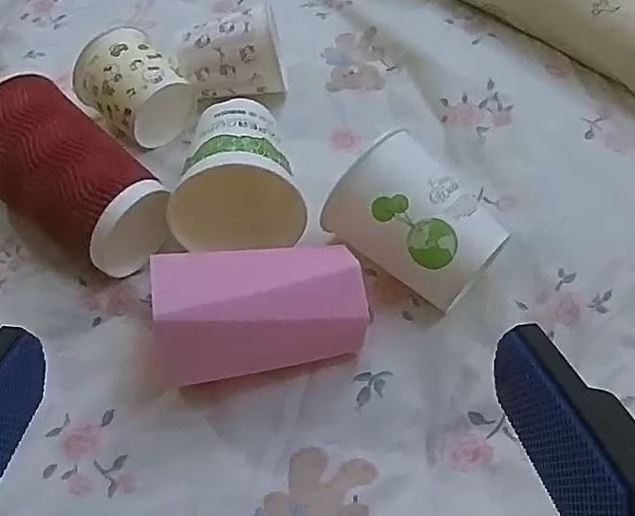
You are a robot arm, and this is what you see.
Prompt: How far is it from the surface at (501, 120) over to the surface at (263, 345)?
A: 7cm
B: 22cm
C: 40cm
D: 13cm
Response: B: 22cm

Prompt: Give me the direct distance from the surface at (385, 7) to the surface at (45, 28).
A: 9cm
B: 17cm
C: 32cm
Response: C: 32cm

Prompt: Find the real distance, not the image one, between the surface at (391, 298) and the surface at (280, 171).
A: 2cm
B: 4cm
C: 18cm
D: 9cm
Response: D: 9cm

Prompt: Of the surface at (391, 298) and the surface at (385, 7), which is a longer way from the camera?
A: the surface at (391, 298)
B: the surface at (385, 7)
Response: B: the surface at (385, 7)

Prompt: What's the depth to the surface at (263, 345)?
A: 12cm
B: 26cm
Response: B: 26cm

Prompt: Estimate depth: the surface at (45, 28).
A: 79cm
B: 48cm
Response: B: 48cm

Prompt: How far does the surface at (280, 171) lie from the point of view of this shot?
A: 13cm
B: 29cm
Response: B: 29cm

